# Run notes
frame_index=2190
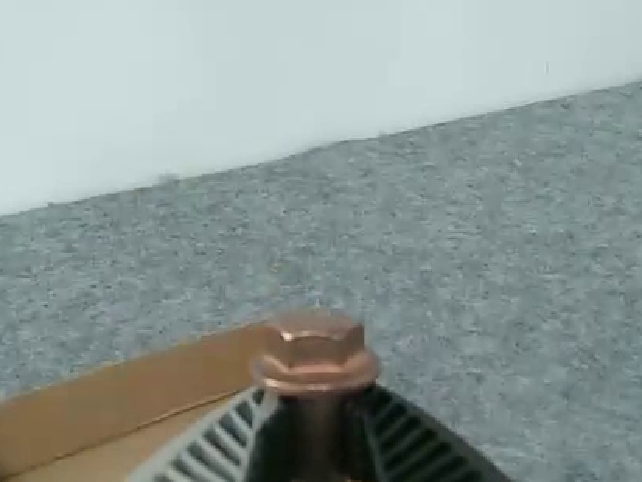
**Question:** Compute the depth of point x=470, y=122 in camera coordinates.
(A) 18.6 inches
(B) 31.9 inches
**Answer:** (A) 18.6 inches

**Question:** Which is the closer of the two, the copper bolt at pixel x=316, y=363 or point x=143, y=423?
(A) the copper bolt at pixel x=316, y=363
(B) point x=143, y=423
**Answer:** (A) the copper bolt at pixel x=316, y=363

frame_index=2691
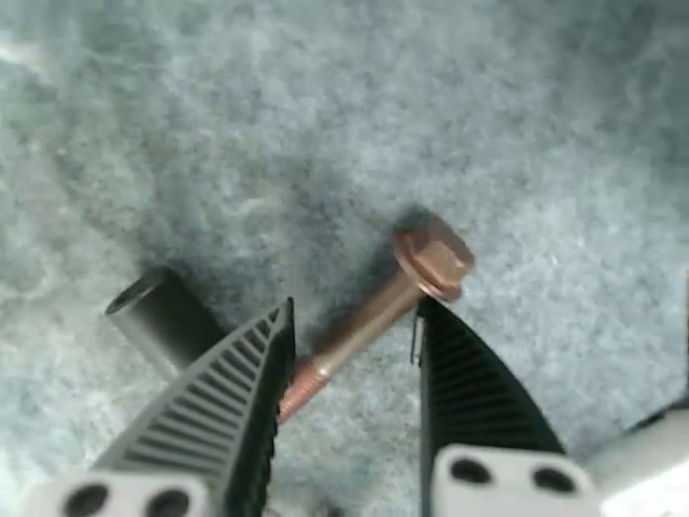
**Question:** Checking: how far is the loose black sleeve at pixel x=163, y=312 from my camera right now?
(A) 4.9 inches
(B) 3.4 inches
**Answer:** (A) 4.9 inches

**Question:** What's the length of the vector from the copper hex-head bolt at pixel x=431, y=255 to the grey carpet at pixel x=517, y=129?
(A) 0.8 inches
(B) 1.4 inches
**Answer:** (B) 1.4 inches

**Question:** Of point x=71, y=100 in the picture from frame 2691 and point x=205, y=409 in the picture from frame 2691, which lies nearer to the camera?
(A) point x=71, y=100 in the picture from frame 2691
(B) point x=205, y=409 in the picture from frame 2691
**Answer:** (B) point x=205, y=409 in the picture from frame 2691

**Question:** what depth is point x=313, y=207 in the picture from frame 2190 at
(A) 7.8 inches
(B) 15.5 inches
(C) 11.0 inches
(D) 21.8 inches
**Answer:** (B) 15.5 inches

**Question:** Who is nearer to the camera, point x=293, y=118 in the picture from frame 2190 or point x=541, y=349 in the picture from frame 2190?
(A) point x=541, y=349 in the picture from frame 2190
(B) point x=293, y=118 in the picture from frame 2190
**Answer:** (A) point x=541, y=349 in the picture from frame 2190

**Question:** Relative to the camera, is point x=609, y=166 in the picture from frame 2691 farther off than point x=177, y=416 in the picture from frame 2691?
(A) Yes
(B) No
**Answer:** (A) Yes

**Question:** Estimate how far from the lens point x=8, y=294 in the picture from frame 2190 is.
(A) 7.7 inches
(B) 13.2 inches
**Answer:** (B) 13.2 inches

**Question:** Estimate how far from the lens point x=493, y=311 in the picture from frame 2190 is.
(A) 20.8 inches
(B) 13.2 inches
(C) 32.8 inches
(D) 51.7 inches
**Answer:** (B) 13.2 inches

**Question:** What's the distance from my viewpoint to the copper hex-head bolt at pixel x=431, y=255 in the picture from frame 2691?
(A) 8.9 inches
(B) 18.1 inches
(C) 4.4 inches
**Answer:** (C) 4.4 inches

